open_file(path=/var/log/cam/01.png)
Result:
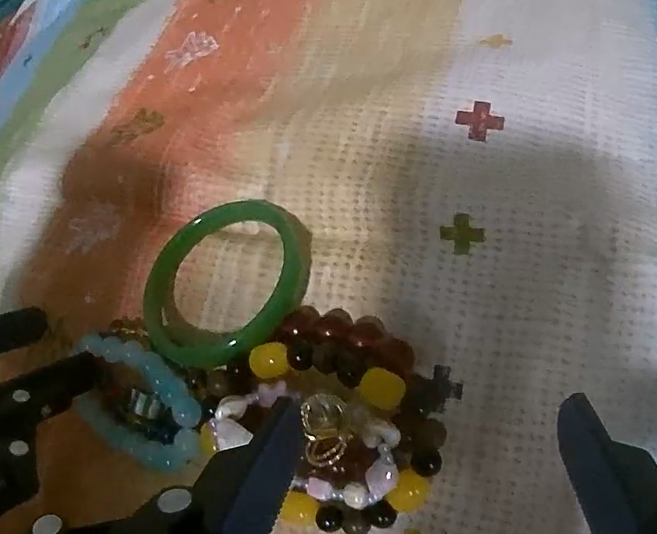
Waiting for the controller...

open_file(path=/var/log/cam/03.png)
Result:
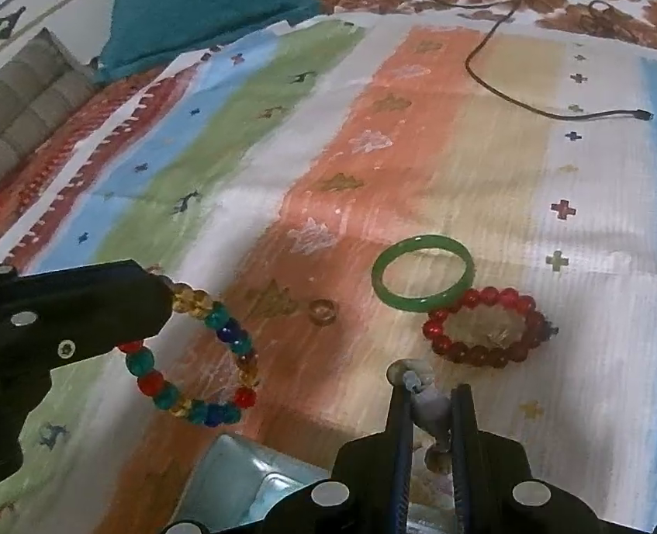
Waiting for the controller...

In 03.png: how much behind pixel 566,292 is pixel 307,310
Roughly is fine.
0.04 meters, approximately.
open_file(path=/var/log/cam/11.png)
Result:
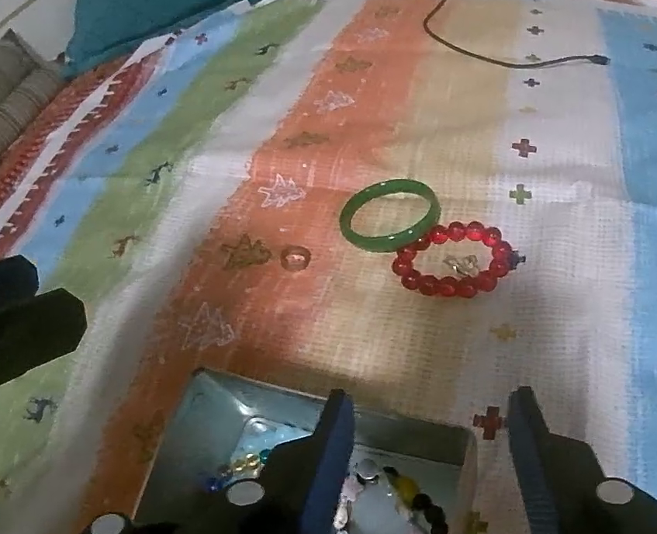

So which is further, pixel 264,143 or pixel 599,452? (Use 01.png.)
Looks like pixel 264,143.
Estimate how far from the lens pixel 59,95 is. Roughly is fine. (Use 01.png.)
It's 0.31 meters away.
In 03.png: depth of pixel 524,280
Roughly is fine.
Its depth is about 0.31 meters.
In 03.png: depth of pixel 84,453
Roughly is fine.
Close to 0.29 meters.
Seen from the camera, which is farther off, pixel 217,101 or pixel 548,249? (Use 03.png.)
Pixel 217,101 is the more distant one.
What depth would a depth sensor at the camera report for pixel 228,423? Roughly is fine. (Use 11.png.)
Its depth is about 0.25 meters.
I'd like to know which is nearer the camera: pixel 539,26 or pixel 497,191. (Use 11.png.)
Pixel 497,191.
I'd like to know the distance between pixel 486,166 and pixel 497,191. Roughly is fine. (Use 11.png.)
About 0.03 meters.
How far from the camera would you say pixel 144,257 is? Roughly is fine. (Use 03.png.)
Roughly 0.42 meters.
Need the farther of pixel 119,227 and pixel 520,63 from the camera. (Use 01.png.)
Pixel 119,227 is more distant.
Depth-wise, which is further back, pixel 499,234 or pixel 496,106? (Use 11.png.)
Pixel 496,106 is the more distant one.
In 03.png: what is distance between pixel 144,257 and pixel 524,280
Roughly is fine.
Best guess: 0.32 meters.
